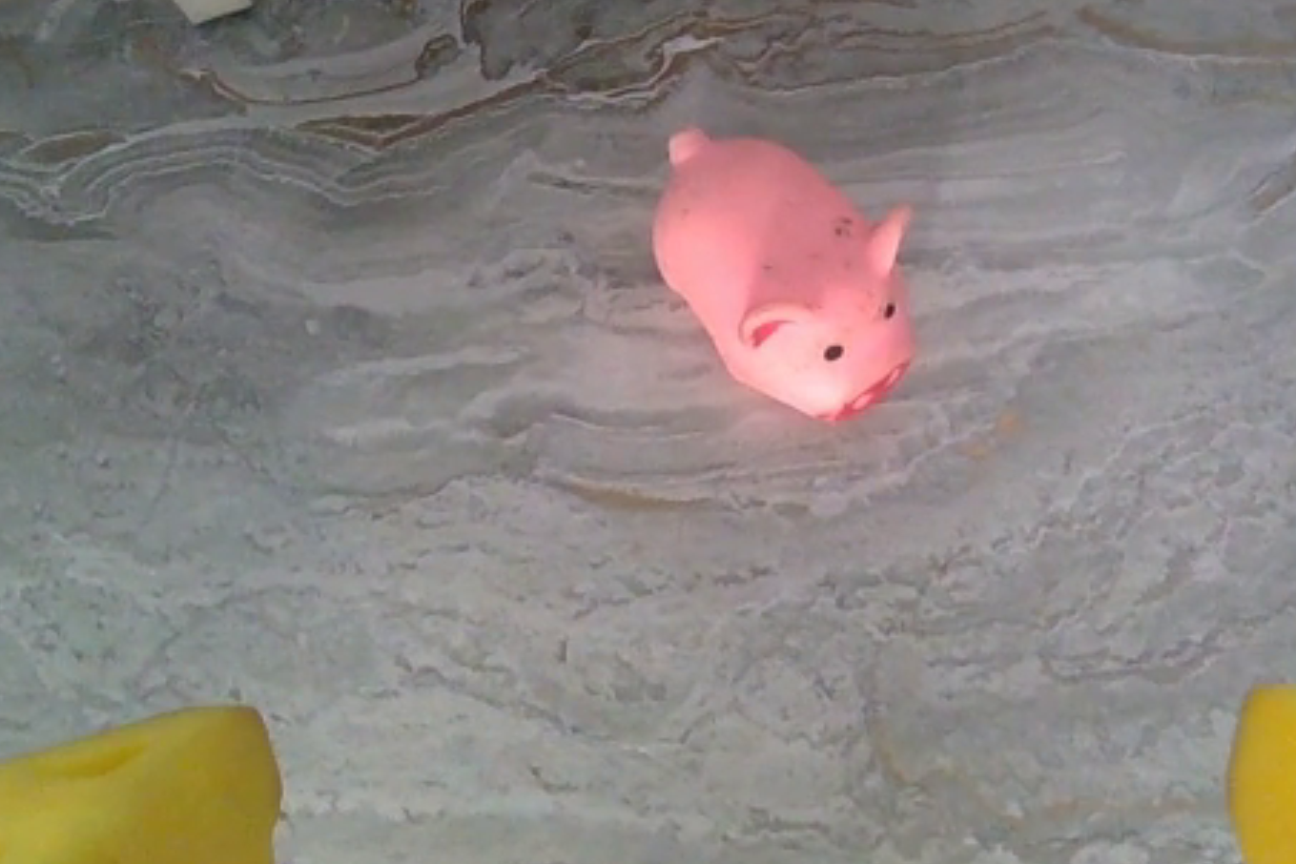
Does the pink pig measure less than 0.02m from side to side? nope
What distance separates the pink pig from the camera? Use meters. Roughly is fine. about 0.16m
